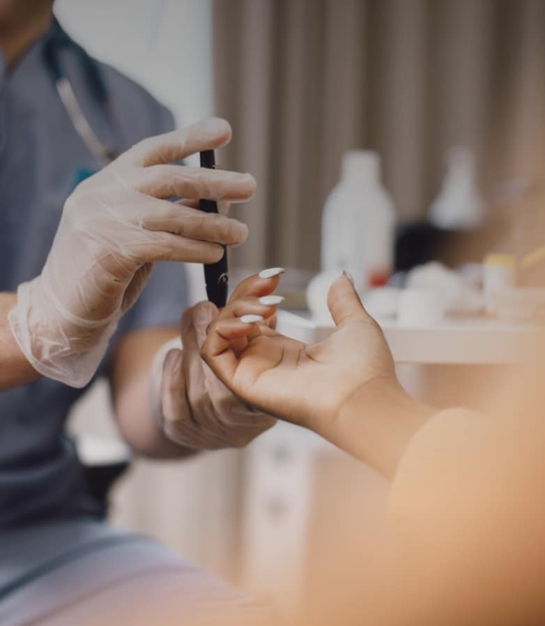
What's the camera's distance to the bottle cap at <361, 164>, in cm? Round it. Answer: The bottle cap at <361, 164> sits about 121 centimeters away.
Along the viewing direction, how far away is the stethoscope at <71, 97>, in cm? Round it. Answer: 112 centimeters.
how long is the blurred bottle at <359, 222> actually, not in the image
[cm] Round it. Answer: Roughly 15 centimeters at its longest.
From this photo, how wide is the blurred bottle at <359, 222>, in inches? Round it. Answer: Something like 3 inches.
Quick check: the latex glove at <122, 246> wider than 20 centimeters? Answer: No.
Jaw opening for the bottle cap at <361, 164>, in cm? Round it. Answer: 4 centimeters wide.
